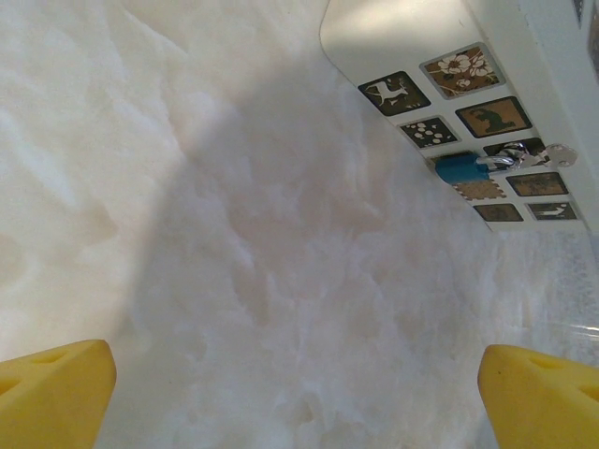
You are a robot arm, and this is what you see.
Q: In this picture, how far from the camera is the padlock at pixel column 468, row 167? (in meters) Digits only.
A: 0.220
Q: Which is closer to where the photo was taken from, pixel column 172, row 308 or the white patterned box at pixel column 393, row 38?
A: pixel column 172, row 308
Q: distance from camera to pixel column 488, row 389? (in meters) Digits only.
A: 0.091
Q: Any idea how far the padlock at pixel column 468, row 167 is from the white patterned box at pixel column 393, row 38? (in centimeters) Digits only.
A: 9.9
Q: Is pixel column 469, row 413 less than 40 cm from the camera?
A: yes
